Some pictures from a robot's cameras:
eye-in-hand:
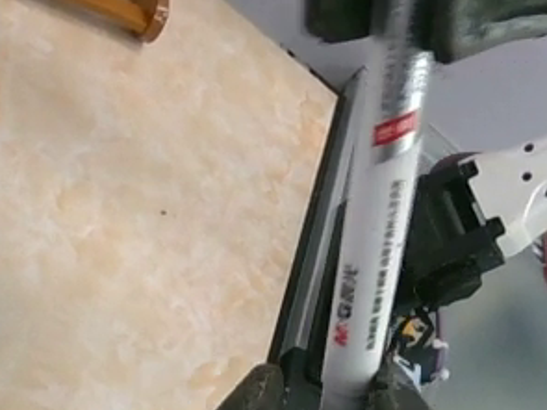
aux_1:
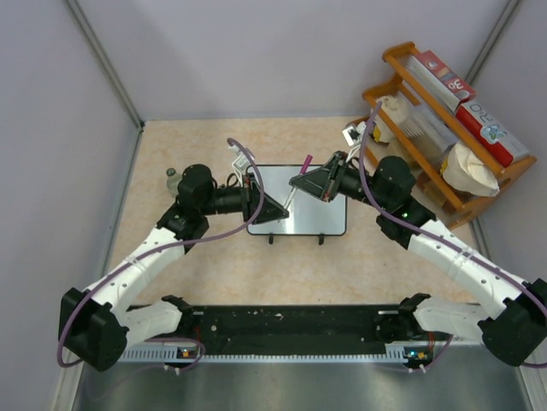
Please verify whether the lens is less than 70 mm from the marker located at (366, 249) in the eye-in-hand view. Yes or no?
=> no
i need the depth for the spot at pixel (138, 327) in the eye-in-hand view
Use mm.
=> 464
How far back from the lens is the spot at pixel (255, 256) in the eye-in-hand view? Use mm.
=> 566
